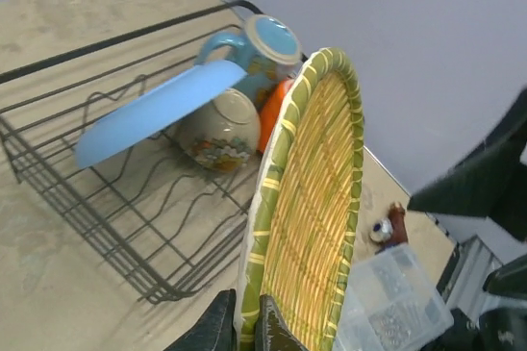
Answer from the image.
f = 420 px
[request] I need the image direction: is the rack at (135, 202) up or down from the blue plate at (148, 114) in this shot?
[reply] down
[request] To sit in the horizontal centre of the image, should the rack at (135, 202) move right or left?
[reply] right
